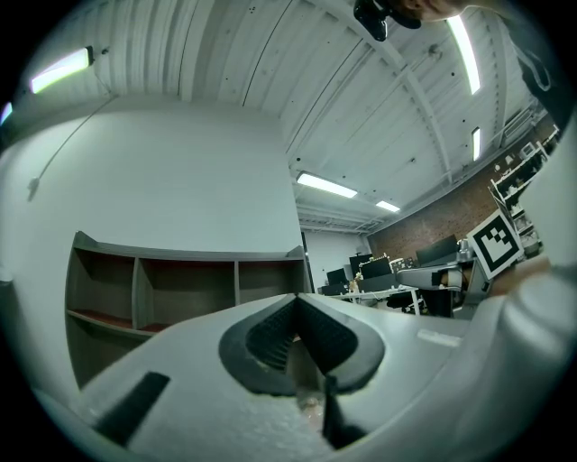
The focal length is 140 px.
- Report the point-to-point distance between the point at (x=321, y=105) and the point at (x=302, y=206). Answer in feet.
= 6.1
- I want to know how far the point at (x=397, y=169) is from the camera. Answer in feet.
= 7.4
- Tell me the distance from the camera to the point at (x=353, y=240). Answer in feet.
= 15.5
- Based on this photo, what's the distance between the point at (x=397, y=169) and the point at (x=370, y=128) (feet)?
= 4.4
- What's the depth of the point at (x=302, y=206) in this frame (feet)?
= 9.3
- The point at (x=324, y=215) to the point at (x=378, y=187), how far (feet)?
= 4.8
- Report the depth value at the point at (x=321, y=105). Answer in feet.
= 4.0
